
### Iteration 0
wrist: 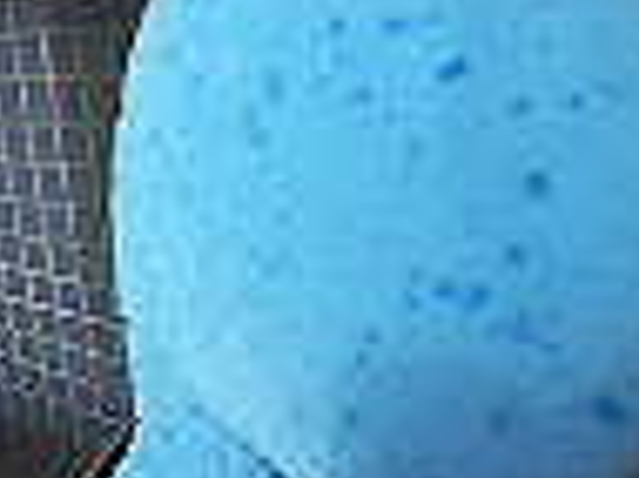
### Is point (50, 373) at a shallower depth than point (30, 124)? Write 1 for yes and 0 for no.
0

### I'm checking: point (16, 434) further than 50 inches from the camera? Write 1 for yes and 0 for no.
0

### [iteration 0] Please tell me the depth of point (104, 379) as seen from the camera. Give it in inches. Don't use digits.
Thirty-one inches.

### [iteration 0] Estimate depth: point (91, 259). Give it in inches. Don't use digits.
Twenty-eight inches.


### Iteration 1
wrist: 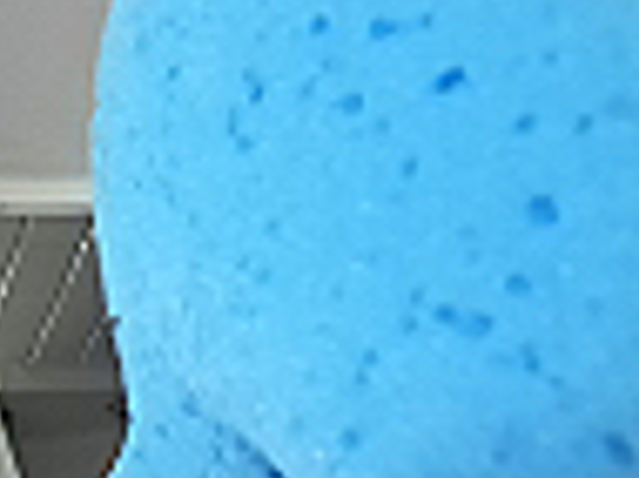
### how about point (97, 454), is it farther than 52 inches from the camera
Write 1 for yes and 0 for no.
0

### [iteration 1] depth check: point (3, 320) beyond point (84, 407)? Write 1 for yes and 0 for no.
0

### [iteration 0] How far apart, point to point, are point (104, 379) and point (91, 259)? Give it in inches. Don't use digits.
Seven inches.

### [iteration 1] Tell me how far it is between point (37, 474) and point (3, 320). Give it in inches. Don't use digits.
Eleven inches.

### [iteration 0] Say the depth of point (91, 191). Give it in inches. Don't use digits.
Twenty-seven inches.

